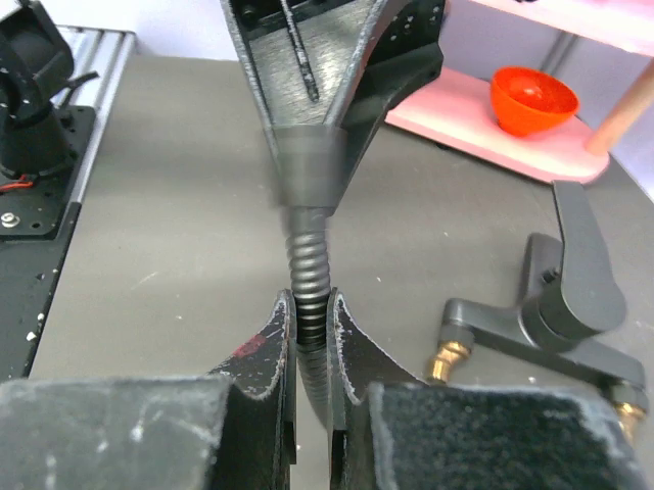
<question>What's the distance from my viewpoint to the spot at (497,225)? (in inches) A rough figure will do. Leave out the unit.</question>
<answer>18</answer>
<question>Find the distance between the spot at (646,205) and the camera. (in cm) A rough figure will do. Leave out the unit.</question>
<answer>53</answer>
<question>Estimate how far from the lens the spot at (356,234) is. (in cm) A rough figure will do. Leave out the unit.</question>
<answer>42</answer>
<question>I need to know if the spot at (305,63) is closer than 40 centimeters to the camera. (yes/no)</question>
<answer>Yes.</answer>
